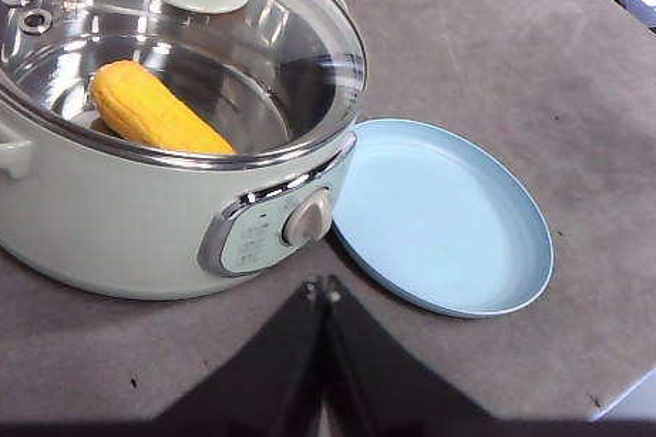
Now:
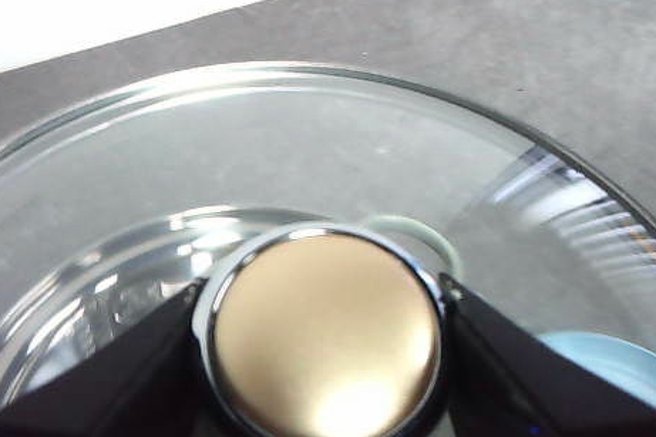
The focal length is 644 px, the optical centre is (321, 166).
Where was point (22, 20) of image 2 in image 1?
out of view
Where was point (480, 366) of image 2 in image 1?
on the gripper
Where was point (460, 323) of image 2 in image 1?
on the gripper
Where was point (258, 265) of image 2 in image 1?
moved
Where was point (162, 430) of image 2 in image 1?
on the gripper
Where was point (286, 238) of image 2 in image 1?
moved
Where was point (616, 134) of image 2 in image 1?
[492, 36]
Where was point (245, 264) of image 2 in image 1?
moved
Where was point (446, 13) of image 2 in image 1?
out of view
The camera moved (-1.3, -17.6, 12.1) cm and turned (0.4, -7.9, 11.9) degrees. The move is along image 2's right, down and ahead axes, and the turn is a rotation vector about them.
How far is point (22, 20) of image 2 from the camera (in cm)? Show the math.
Match in image 1: out of view, so can't triangulate
Depth by eye ≈ 64.6 cm
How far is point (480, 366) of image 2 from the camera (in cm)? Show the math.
Match in image 1: it moves with the camera, so can't triangulate
Depth by eye ≈ 9.9 cm
